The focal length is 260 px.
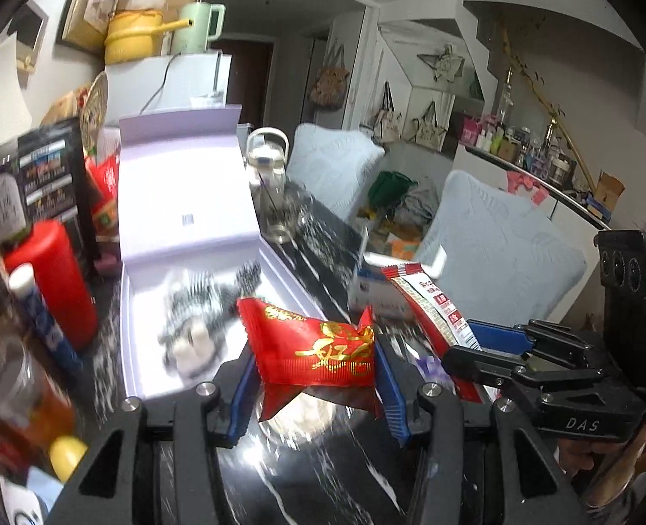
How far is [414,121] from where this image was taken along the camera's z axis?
2.130 meters

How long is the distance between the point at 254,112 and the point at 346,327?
13.265 feet

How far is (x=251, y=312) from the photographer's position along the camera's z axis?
103mm

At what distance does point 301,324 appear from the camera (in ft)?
0.333

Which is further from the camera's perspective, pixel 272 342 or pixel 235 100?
pixel 235 100

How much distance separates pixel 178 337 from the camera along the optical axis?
225mm

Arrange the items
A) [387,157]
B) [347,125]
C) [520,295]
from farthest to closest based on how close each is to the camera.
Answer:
[387,157] > [347,125] > [520,295]

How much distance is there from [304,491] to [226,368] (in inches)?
7.38

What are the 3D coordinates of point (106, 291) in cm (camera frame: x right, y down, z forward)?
(-34.2, 4.3, 31.1)

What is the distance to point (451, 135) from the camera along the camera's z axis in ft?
7.450

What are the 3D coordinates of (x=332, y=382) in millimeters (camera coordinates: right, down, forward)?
(4, 44, 90)

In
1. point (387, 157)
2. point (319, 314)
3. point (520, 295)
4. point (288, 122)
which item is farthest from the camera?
point (288, 122)

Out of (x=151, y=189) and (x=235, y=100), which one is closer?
(x=151, y=189)

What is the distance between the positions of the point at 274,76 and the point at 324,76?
5.294 feet

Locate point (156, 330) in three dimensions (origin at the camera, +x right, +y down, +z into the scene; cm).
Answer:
(-21.3, 8.6, 28.1)

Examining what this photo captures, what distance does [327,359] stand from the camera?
0.093m

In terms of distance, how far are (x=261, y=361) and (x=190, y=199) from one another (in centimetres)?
35.5

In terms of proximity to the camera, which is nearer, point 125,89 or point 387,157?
point 125,89

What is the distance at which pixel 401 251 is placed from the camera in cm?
155.0

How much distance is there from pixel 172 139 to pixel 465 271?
27.76 inches

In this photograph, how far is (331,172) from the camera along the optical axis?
0.768 metres

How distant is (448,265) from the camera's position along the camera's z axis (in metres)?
0.632

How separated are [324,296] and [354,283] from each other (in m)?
0.062
